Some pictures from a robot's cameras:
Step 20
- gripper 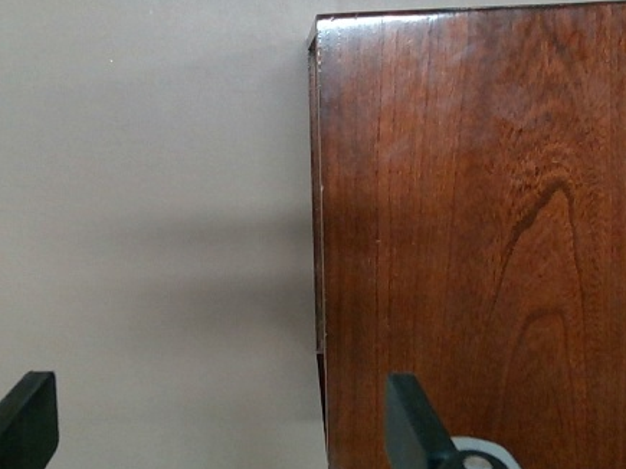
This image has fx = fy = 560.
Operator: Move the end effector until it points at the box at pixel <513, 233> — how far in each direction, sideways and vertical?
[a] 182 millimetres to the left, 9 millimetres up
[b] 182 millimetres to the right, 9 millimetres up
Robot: [b] 182 millimetres to the right, 9 millimetres up
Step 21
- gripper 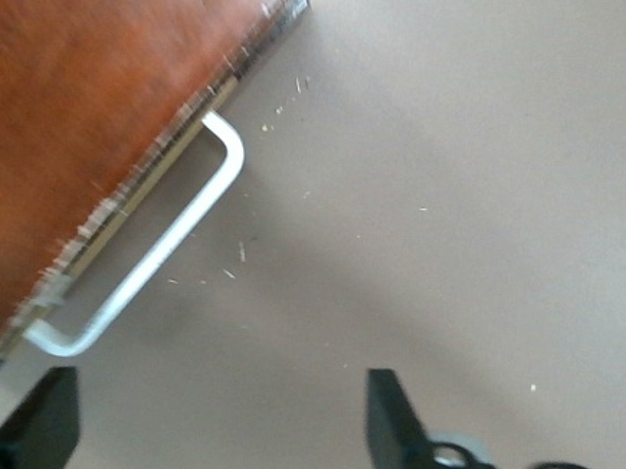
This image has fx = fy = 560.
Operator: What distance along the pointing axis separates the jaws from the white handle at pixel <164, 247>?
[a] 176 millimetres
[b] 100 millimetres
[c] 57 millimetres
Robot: [a] 176 millimetres
